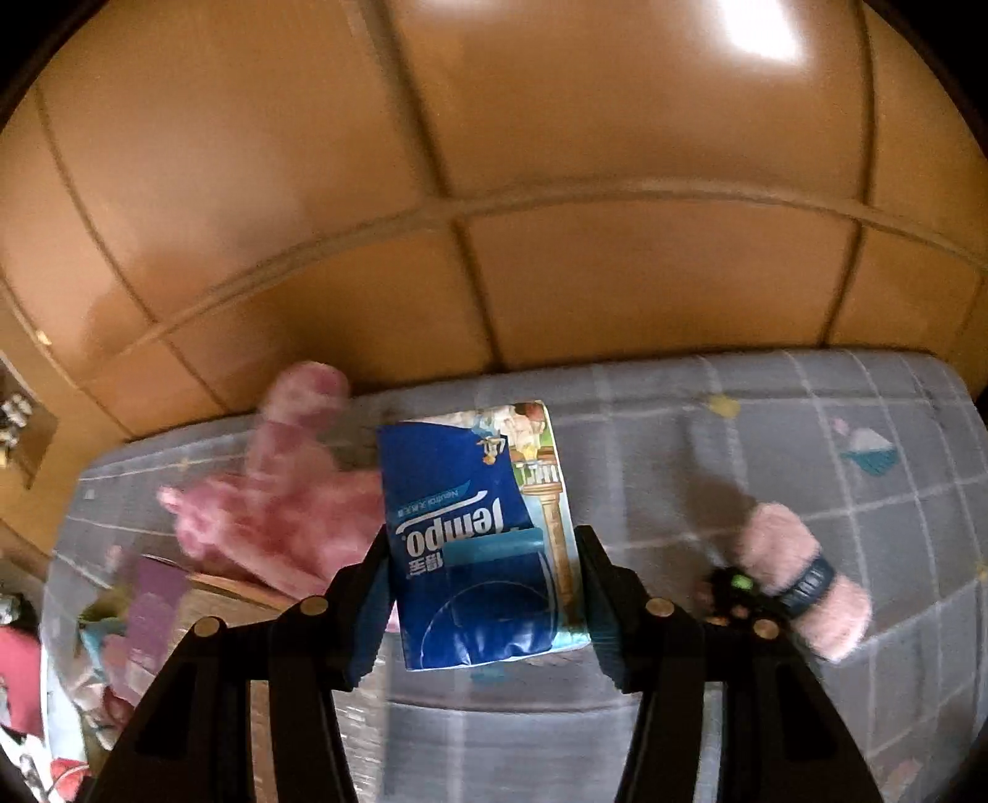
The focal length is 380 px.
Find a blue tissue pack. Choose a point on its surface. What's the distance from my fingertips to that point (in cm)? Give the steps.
Where the fingertips would meet: at (489, 536), depth ≈ 12.9 cm
Blue tissue pack: at (485, 561), depth ≈ 9.7 cm
Ahead = object depth - fingertip depth = 9.7 - 12.9 = -3.2 cm
Right of the fingertips ≈ -0.1 cm
Down from the fingertips ≈ -0.2 cm
Distance = sqrt(ahead^2 + right^2 + down^2) = sqrt((-3.2)^2 + (-0.1)^2 + (-0.2)^2) = 3.2 cm
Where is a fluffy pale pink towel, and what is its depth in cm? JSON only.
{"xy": [777, 547], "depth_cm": 17.4}
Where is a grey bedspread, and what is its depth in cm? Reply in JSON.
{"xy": [667, 475], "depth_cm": 25.6}
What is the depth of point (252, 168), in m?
0.203
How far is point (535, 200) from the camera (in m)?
0.239
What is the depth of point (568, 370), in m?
0.339
